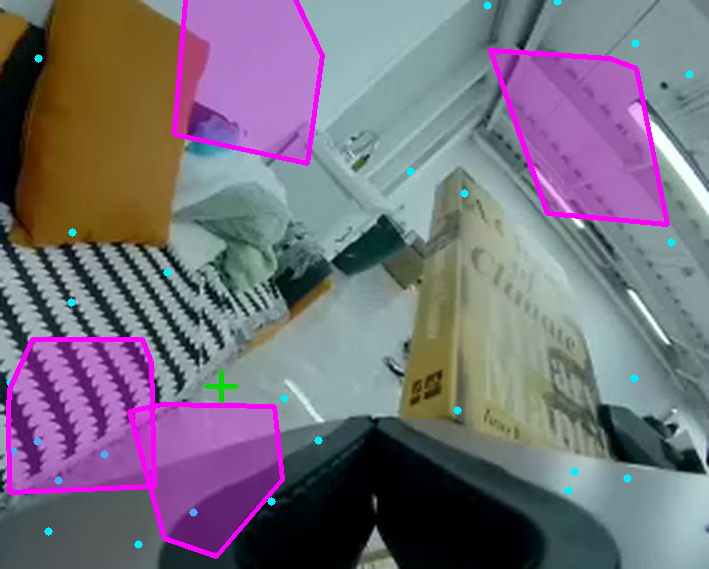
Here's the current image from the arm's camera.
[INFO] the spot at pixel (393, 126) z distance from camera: 9 feet
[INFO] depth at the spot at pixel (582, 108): 9 feet
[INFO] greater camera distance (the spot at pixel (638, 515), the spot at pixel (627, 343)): the spot at pixel (627, 343)
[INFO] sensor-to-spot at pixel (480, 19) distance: 7 feet
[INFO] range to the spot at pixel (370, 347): 8 feet
